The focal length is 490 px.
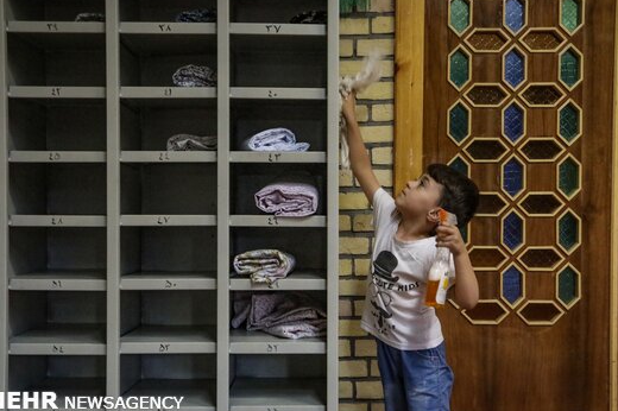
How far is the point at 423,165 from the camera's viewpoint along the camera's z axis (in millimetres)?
2314

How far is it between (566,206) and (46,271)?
245 centimetres

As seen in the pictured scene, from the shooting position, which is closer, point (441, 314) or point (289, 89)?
point (289, 89)

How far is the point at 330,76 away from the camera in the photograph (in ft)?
6.37

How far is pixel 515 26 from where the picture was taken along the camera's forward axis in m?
2.30

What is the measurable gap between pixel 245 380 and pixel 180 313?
1.47ft

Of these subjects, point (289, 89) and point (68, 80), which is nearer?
point (289, 89)

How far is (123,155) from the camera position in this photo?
201 centimetres

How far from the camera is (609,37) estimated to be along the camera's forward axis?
2.27m

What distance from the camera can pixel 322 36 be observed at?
1.98 m

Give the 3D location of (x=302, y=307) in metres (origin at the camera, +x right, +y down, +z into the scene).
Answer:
(-0.03, 0.44, 2.12)

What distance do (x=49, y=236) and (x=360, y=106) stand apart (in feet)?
5.27

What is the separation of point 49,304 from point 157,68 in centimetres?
124

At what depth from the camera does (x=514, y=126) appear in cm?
231

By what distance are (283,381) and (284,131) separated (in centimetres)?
116

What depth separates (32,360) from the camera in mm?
2255

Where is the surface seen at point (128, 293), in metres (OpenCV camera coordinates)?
(-0.78, 0.39, 2.18)

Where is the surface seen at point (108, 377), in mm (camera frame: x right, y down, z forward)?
(-799, 687, 1992)

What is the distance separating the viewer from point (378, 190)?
6.73ft

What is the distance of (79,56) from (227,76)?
93cm
